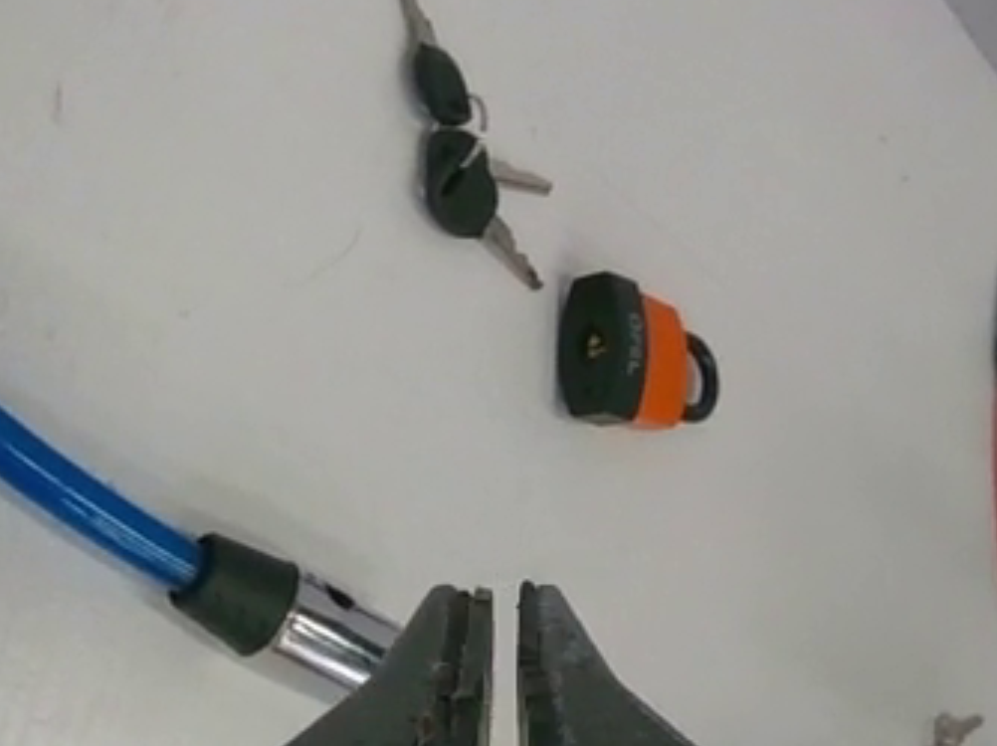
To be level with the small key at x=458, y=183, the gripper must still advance 19.7 cm.
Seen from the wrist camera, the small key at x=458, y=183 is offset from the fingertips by 1.6 cm to the left.
